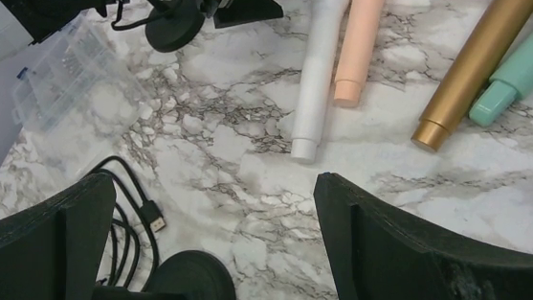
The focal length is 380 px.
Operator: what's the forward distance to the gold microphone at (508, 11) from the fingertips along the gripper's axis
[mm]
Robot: About 211 millimeters.
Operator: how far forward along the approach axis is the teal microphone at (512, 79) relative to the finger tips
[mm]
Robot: About 153 millimeters.
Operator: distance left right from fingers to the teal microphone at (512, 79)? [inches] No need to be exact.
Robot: Right: 10 inches.
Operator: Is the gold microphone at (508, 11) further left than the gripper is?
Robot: No.
